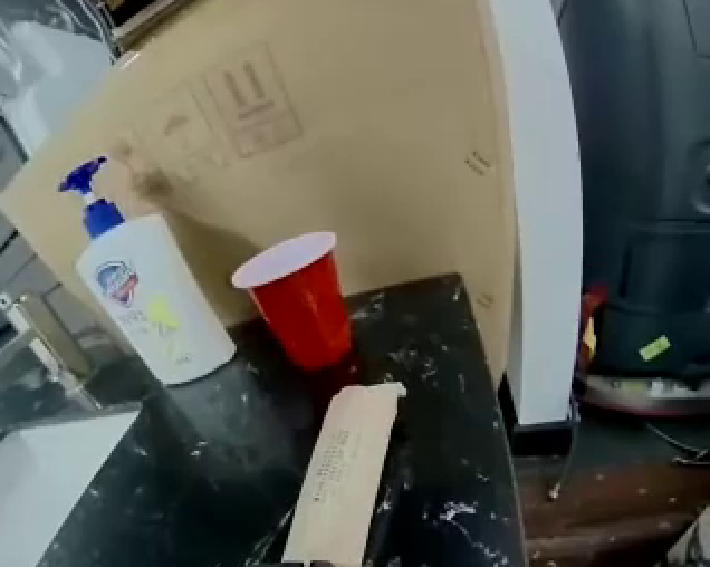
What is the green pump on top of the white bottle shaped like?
The pump on the white bottle is blue, not green, and it has a spout-like nozzle.

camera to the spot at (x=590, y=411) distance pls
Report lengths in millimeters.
696 millimeters.

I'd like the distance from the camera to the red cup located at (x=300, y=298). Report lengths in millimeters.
200 millimeters.

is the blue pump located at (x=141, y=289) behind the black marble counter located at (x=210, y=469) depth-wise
Yes.

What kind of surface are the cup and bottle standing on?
A dark, marble-patterned countertop.

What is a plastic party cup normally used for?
It is normally used for holding drinks.

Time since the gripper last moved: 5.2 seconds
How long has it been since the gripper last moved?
It has been 5.2 seconds since the gripper last moved.

